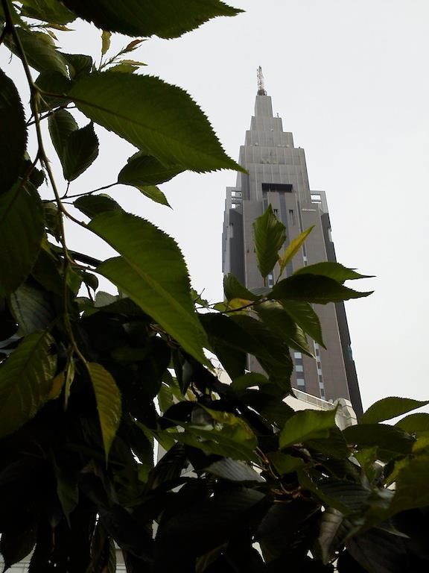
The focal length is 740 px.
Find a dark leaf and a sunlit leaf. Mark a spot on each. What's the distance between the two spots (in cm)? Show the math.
Dark leaf: at (152, 274), depth: about 39.6 cm
Sunlit leaf: at (153, 119), depth: about 38.7 cm
Gap across the image: about 8.1 cm
Depth gap = 39.6 - 38.7 = 0.9 cm
Total distance = sqrt(gap across the image^2 + depth gap^2) = sqrt(8.1^2 + 0.9^2) = 8.1 cm
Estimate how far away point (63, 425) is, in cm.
53.8
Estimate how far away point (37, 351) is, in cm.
44.9
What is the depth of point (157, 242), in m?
0.407
